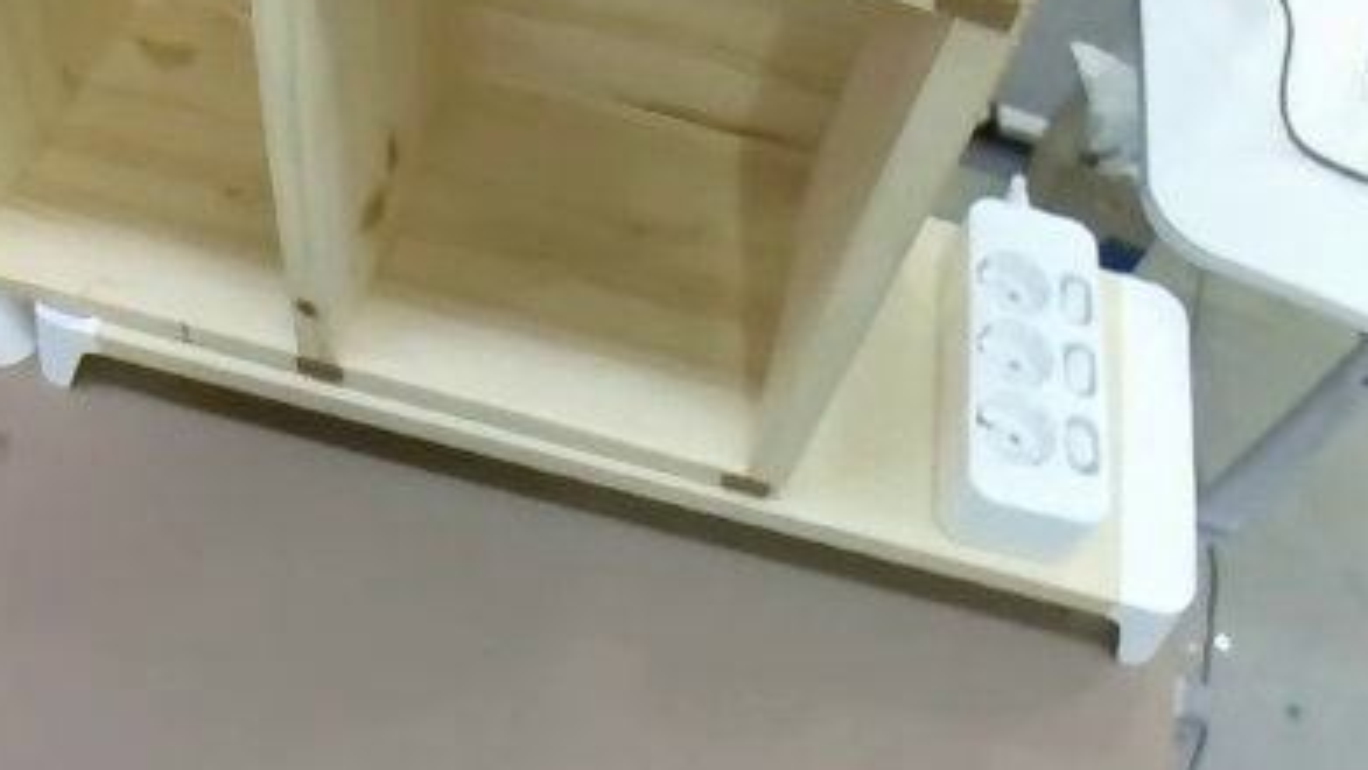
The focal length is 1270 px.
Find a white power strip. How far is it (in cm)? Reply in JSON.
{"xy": [1023, 309], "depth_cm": 57.9}
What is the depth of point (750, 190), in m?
0.604
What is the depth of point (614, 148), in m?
0.599
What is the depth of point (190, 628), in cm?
52.4
